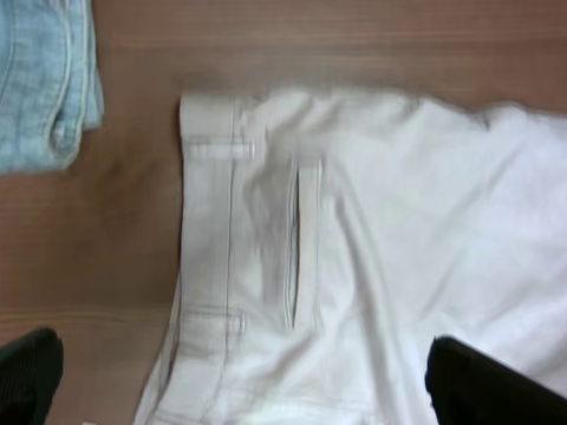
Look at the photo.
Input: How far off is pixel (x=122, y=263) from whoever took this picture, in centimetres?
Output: Seen from the camera, pixel (x=122, y=263) lies at a depth of 30.9 cm.
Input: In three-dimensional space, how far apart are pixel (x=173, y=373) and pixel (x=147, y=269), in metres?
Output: The segment joining pixel (x=173, y=373) and pixel (x=147, y=269) has a length of 0.097 m.
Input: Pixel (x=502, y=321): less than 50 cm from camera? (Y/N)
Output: Y.
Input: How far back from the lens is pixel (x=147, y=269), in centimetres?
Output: Measured from the camera, pixel (x=147, y=269) is 31.4 cm away.
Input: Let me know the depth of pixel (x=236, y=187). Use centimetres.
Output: The distance between the lens and pixel (x=236, y=187) is 31.8 cm.
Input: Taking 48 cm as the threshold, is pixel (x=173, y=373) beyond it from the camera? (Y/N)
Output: N.
